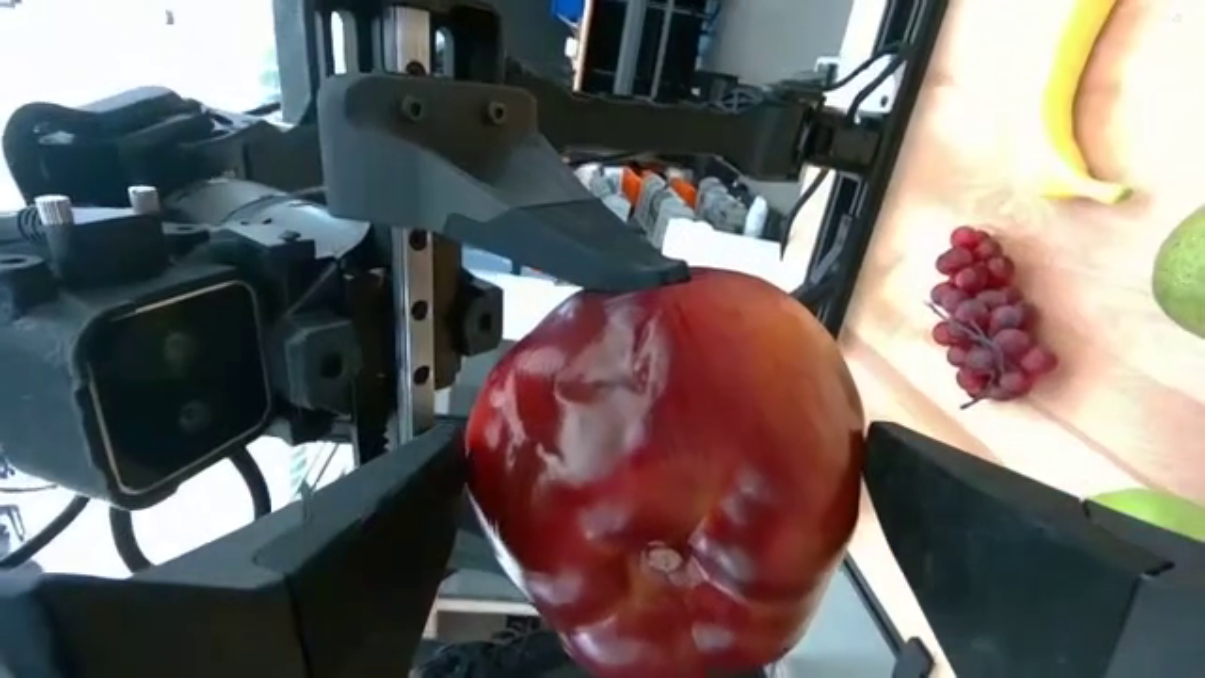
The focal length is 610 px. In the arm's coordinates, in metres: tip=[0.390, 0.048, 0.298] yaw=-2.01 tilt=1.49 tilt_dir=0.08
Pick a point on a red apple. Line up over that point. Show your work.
Red apple: at (667, 417)
Going straight down, the gripper lands at: (663, 446)
Gap right in the picture ≈ 0.020 m
Gap up in the picture ≈ -0.006 m, ignoring height (the point only appears above the landing spot because of the viewpoint)
Picture right, in the arm's axes = (cos(yaw), sin(yaw)) = (cos(-2.01), sin(-2.01)) = (-0.425, -0.905)
Picture up, in the arm's axes = (-sin(yaw), cos(yaw)) = (0.905, -0.425)
Move = gap right * picture right + gap up * picture up = 0.020 * (-0.425, -0.905) + (-0.006) * (0.905, -0.425) = (-0.014, -0.016) m
Goal = tip + move = (0.390, 0.048) + (-0.014, -0.016) = (0.376, 0.032) m
Distance to move = sqrt((-0.014)^2 + (-0.016)^2) = 0.021 m
Lined up before moving (within 0.02 m)? 0.021 >= 0.02, so no
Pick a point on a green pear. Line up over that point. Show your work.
Green pear: at (1153, 505)
Going straight down, the gripper lands at: (663, 446)
Gap right in the picture ≈ -0.124 m, ignoring height (the point only appears right of the landing spot because of the viewpoint)
Gap up in the picture ≈ 0.062 m, ignoring height (the point only appears below the landing spot because of the viewpoint)
Picture right, in the arm's axes = (cos(yaw), sin(yaw)) = (cos(-2.01), sin(-2.01)) = (-0.425, -0.905)
Picture up, in the arm's axes = (-sin(yaw), cos(yaw)) = (0.905, -0.425)
Move = gap right * picture right + gap up * picture up = -0.124 * (-0.425, -0.905) + 0.062 * (0.905, -0.425) = (0.109, 0.086) m
Goal = tip + move = (0.390, 0.048) + (0.109, 0.086) = (0.499, 0.134) m
Distance to move = sqrt(0.109^2 + 0.086^2) = 0.139 m
Lined up before moving (within 0.02 m)? 0.139 >= 0.02, so no
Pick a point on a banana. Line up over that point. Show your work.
Banana: at (1064, 177)
Going straight down, the gripper lands at: (663, 446)
Gap right in the picture ≈ -0.082 m, ignoring height (the point only appears right of the landing spot because of the viewpoint)
Gap up in the picture ≈ 0.255 m
Picture right, in the arm's axes = (cos(yaw), sin(yaw)) = (cos(-2.01), sin(-2.01)) = (-0.425, -0.905)
Picture up, in the arm's axes = (-sin(yaw), cos(yaw)) = (0.905, -0.425)
Move = gap right * picture right + gap up * picture up = -0.082 * (-0.425, -0.905) + 0.255 * (0.905, -0.425) = (0.266, -0.034) m
Goal = tip + move = (0.390, 0.048) + (0.266, -0.034) = (0.656, 0.014) m
Distance to move = sqrt(0.266^2 + (-0.034)^2) = 0.268 m
Lined up before moving (within 0.02 m)? 0.268 >= 0.02, so no
